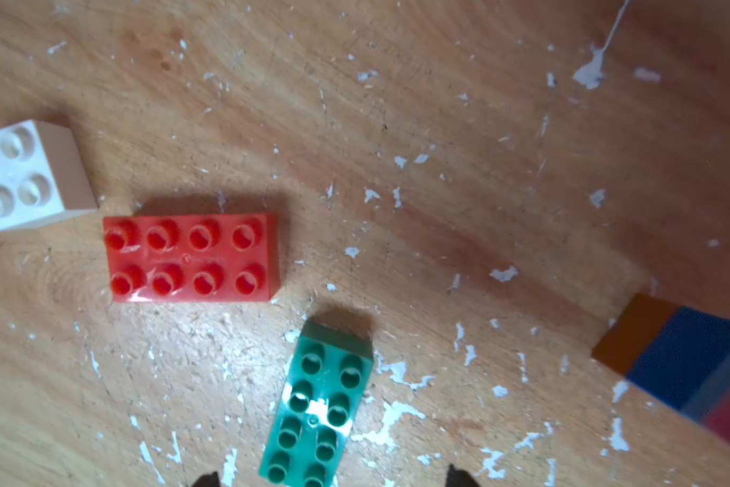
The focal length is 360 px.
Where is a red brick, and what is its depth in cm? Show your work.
Pixel: (193, 260)
Edge pixels: (108, 261), (276, 257)
Apparent span = sqrt((276 - 108)^2 + (261 - 257)^2) = 168 px
Physical span: about 6.5 cm
Depth = focal length * physical span / apparent span = 360 * 6.5 / 168 = 13.9 cm
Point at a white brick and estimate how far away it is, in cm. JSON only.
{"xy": [24, 173], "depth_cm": 13.3}
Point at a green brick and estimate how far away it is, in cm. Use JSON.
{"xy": [319, 414], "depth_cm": 14.6}
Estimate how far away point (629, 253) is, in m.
0.145
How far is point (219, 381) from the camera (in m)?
0.167
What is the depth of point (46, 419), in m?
0.176
